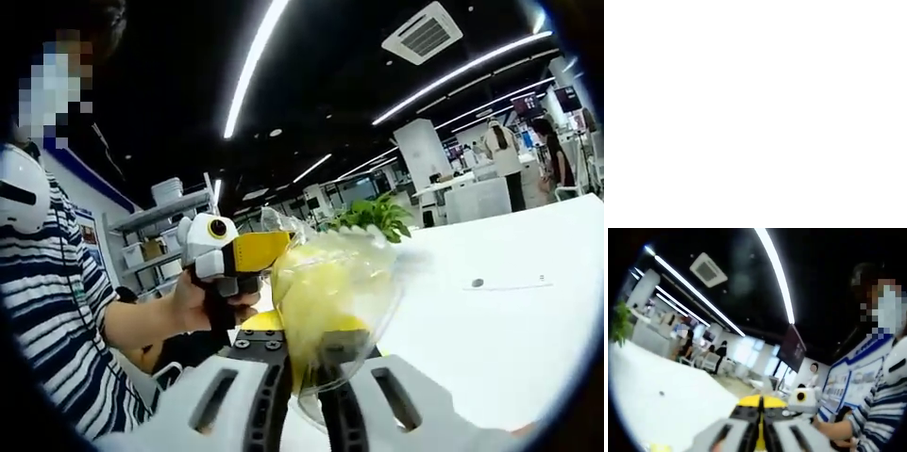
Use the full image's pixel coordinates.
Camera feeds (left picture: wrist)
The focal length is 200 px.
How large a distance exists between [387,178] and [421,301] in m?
5.14

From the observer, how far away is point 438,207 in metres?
3.60

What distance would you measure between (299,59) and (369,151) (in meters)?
3.73

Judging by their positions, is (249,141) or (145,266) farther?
(249,141)

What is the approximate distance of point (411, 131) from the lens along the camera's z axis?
413.8cm

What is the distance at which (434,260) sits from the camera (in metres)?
0.63

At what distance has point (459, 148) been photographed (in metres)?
3.65

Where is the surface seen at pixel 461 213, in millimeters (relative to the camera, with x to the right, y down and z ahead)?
(944, -55, 914)

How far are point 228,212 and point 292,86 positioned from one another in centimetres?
382.7

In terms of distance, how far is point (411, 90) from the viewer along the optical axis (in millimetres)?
2741

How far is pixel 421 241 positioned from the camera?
890mm

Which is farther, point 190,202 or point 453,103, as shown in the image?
point 453,103

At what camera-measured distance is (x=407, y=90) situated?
2.74 meters

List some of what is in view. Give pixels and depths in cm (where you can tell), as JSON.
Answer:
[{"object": "clear plastic bag", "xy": [332, 294]}, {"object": "striped shirt", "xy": [47, 302]}, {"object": "green plant", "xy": [373, 218], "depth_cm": 72.6}, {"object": "white table", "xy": [491, 320]}]

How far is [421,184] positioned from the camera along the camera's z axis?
4359mm

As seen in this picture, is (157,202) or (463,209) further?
(157,202)

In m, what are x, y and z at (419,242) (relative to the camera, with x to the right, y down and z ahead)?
(0.583, 0.102, 0.883)

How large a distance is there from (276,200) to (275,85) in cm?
364.8
